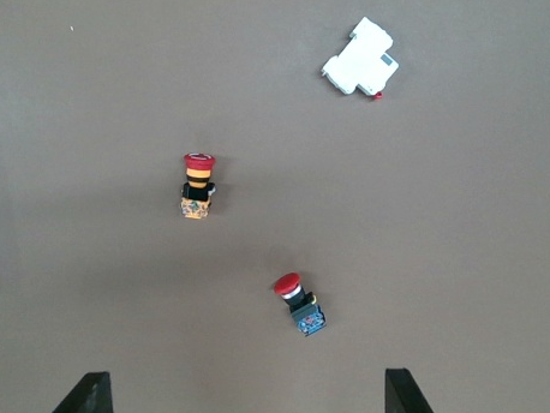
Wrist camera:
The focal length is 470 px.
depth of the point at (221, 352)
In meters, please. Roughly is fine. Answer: Approximately 0.64 meters.
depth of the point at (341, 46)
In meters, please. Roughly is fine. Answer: Approximately 0.56 meters.
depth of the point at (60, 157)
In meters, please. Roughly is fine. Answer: Approximately 0.59 meters.
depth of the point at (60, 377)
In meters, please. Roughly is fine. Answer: Approximately 0.66 meters.
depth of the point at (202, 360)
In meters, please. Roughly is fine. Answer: Approximately 0.65 meters.
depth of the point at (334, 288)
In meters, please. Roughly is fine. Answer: Approximately 0.62 meters.
